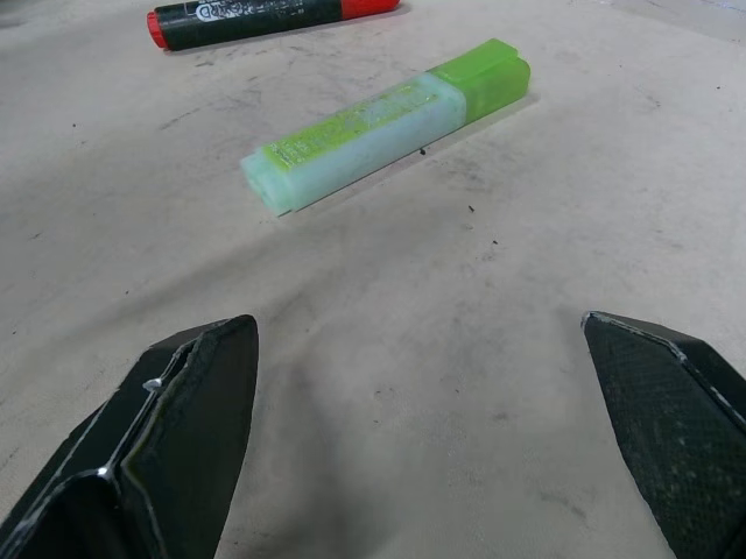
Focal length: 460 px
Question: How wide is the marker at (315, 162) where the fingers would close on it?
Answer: 0.023 m

